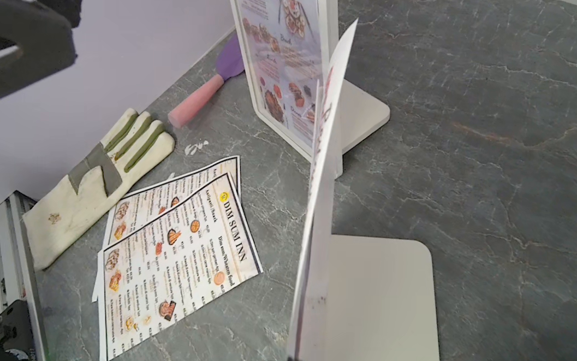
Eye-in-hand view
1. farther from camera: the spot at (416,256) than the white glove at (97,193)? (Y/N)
N
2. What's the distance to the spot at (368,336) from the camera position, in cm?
32.0 cm
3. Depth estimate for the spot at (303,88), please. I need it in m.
0.339 m
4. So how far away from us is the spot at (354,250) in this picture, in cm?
36.2 cm
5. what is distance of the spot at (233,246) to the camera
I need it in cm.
41.0 cm
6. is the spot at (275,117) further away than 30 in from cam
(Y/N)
N
